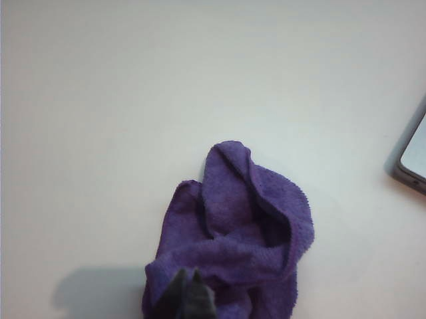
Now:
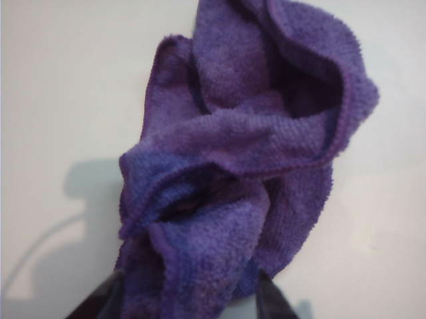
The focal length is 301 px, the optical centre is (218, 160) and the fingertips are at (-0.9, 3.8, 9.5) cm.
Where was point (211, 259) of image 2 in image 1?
out of view
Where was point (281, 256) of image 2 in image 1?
out of view
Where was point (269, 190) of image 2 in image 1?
[252, 296]
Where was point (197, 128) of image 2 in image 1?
[203, 249]
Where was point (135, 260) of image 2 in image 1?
out of view
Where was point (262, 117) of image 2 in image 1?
[246, 245]
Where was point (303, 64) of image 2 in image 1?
[270, 212]
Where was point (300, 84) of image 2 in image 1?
[270, 222]
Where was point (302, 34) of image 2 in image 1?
[271, 191]
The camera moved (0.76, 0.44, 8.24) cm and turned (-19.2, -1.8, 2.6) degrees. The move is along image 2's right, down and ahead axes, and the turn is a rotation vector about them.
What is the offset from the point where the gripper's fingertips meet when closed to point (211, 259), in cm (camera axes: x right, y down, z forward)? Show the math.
Match in image 1: out of view, so can't triangulate
Estimated depth ~ 10.7 cm
Right of the camera = (x - centre x) * depth / focal length = (211 - 218) * 10.7 / 301 = -0.2 cm
Down from the camera = (y - centre y) * depth / focal length = (259 - 160) * 10.7 / 301 = 3.5 cm
From the fingertips = (right, down, depth) - fingertips = (-0.2, 3.5, 10.7) - (-0.9, 3.8, 9.5) = (0.7, -0.3, 1.2) cm
Between the fingers? maybe
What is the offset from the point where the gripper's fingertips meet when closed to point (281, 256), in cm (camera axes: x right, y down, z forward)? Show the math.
Match in image 1: out of view, so can't triangulate
Estimated depth ~ 16.5 cm
Right of the camera = (x - centre x) * depth / focal length = (281 - 218) * 16.5 / 301 = 3.5 cm
Down from the camera = (y - centre y) * depth / focal length = (256 - 160) * 16.5 / 301 = 5.3 cm
From the fingertips = (right, down, depth) - fingertips = (3.5, 5.3, 16.5) - (-0.9, 3.8, 9.5) = (4.4, 1.5, 7.0) cm
Between the fingers? no
